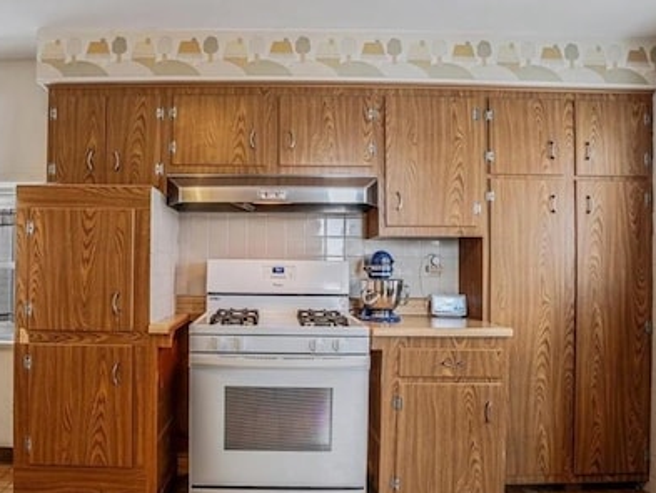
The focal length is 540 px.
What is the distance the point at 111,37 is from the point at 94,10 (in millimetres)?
220

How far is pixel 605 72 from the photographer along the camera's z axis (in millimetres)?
3100

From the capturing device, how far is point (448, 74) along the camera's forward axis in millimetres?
2985

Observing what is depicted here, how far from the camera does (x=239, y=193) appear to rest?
9.10ft

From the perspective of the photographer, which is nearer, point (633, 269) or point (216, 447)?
point (216, 447)

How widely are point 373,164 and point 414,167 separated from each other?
22cm

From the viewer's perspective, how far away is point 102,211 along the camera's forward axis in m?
2.41

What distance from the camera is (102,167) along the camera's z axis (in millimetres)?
2805

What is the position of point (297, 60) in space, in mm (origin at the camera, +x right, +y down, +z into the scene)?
(-170, -982, 2898)

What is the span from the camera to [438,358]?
2.57 m

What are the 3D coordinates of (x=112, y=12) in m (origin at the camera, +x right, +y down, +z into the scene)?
(-1.08, -1.16, 2.62)

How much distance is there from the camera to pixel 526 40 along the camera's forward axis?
10.00 feet

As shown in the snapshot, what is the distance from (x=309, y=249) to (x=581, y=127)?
1609mm

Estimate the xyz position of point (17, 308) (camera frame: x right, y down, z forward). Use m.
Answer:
(-1.45, 0.29, 2.38)

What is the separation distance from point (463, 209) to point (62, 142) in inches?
86.0

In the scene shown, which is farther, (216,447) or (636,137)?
(636,137)

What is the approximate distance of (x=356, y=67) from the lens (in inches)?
115

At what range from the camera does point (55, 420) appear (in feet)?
7.75

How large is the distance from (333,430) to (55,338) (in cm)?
134

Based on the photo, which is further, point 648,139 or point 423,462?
point 648,139

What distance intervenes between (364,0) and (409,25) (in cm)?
39
